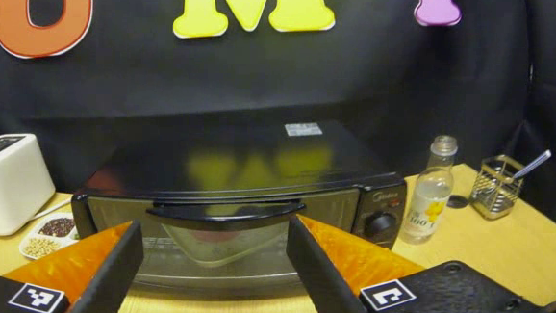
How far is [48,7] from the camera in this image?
42.6cm

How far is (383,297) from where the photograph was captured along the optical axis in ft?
0.266

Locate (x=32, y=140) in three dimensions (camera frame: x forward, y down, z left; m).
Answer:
(0.452, -0.010, 0.462)

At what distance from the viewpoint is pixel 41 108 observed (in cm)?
50.1

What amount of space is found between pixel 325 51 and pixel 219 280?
0.495 meters

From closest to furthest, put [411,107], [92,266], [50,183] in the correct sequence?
[92,266]
[50,183]
[411,107]

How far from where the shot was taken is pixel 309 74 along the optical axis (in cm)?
58.7

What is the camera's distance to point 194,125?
1.900ft

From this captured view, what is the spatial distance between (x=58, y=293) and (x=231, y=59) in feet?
1.796

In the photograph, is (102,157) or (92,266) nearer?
(92,266)

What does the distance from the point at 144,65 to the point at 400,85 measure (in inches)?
21.47

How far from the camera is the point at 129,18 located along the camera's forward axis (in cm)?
48.1

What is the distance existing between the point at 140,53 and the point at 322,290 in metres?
0.562

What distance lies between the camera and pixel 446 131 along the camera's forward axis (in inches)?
27.81

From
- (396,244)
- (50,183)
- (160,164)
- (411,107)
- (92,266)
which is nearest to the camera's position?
(92,266)

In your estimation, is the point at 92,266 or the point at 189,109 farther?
the point at 189,109

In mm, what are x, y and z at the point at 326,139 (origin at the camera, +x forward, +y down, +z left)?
(390, -23, -62)

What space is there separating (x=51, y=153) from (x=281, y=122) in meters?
0.509

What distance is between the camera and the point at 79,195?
235 mm

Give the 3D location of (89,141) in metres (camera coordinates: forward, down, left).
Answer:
(0.552, -0.021, 0.385)

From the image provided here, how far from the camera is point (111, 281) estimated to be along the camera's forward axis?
0.097 m

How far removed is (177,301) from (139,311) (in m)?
0.050

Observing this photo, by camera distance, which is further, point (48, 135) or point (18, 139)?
point (48, 135)
